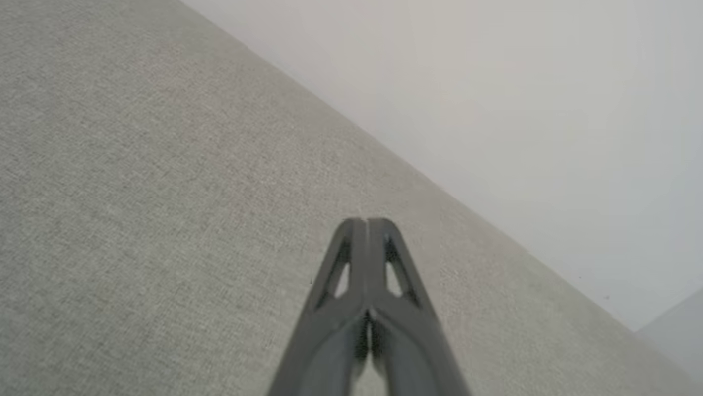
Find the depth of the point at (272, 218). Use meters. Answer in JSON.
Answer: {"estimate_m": 0.301}
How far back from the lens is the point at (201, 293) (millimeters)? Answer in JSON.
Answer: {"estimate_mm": 238}
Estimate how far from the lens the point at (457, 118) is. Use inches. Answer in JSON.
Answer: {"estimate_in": 26.6}
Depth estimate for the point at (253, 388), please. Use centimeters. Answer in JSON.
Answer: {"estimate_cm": 22.0}
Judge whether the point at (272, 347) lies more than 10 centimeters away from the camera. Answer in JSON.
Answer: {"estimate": true}
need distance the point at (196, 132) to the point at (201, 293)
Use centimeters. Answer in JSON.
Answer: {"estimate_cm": 12.6}
